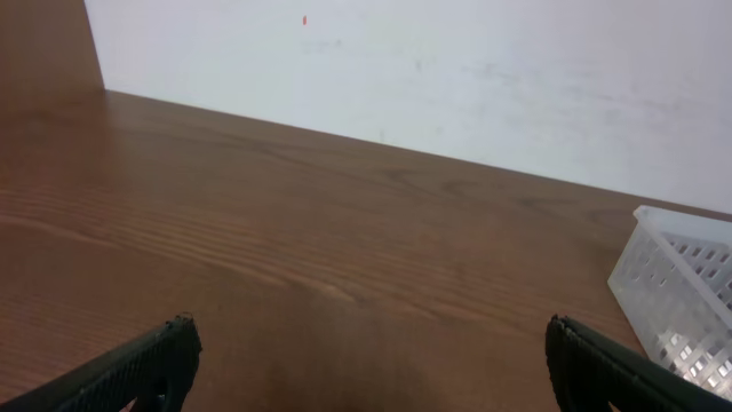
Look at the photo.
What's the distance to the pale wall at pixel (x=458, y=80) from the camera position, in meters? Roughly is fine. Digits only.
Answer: 0.54
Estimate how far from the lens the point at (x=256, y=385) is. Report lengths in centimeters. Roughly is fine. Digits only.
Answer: 25
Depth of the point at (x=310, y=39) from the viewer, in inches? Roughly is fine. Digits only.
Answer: 21
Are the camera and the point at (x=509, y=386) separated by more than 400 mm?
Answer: Nope.
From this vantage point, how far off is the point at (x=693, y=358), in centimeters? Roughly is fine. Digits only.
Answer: 27
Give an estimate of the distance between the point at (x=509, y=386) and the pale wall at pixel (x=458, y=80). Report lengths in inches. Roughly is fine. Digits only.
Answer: 16
